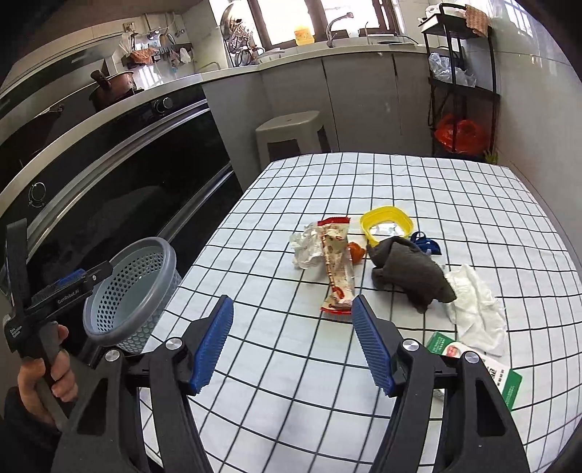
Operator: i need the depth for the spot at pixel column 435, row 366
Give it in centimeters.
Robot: 6.1
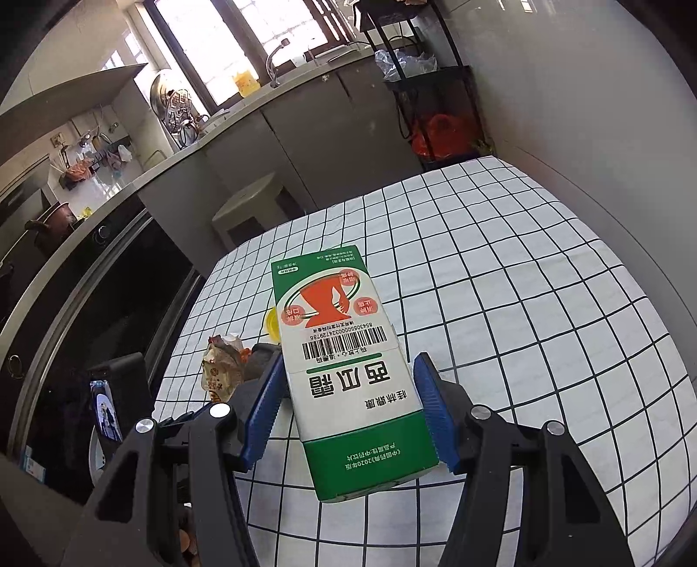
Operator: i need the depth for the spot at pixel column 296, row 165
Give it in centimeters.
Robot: 107.0
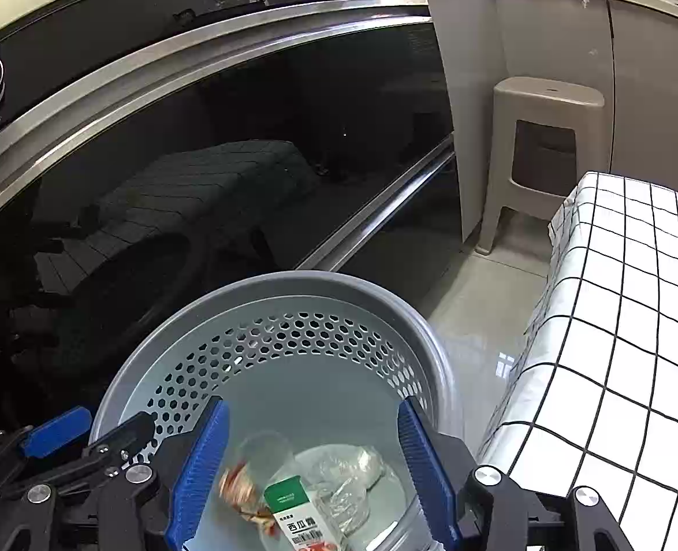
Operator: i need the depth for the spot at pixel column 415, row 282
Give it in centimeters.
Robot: 70.2
